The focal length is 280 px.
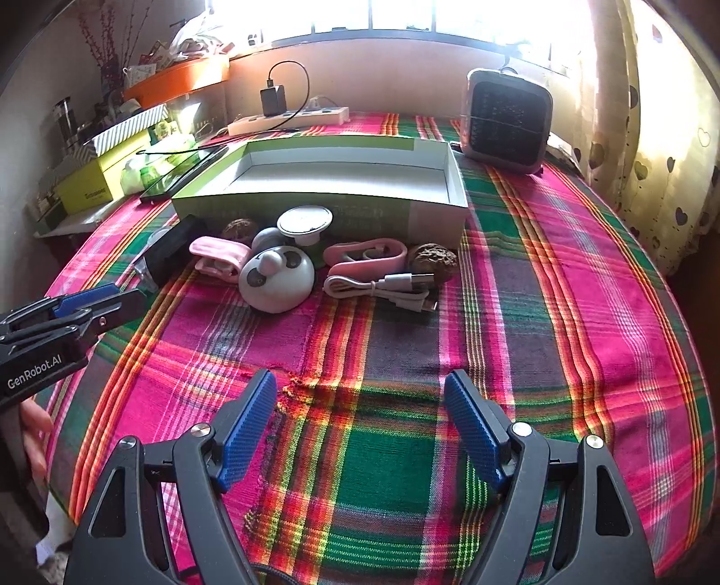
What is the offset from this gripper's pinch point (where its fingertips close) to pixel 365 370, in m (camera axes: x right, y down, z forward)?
(0.003, -0.004, 0.001)

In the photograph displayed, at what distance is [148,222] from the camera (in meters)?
0.246

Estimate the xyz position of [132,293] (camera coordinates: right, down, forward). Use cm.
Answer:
(-13.7, -0.5, 12.8)

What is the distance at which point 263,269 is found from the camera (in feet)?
0.487

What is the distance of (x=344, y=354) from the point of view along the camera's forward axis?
13.6cm

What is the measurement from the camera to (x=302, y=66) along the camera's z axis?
1.555ft

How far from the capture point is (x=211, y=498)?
45 millimetres

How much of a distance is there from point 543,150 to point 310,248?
316 millimetres

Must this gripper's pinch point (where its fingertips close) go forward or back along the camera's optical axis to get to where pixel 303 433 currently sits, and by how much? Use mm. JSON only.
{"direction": "back", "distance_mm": 20}

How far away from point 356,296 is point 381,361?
4.4cm

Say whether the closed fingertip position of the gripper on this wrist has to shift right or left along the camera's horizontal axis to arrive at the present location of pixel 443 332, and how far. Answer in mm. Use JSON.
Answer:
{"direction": "right", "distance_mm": 44}

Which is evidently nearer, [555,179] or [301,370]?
[301,370]

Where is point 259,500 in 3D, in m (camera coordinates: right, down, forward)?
(-0.041, 0.082, 0.088)

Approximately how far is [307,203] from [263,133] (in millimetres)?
401

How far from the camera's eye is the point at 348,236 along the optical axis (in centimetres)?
19.2

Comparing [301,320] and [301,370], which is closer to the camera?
[301,370]

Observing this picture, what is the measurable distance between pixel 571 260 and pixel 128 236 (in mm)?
450

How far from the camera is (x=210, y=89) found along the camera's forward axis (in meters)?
0.455

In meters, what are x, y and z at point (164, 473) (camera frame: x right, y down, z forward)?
(-0.056, 0.050, 0.055)

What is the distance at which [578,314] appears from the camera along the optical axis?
14.5 centimetres

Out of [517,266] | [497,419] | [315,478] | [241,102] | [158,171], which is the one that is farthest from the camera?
[241,102]

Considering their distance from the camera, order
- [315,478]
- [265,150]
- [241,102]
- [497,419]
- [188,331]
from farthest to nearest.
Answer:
[241,102] → [265,150] → [188,331] → [315,478] → [497,419]

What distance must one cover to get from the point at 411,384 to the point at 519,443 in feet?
0.207

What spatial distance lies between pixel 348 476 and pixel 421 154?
0.965ft

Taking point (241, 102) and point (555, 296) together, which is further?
point (241, 102)

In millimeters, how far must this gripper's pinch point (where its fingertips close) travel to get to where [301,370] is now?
29

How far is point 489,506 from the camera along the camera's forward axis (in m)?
0.082
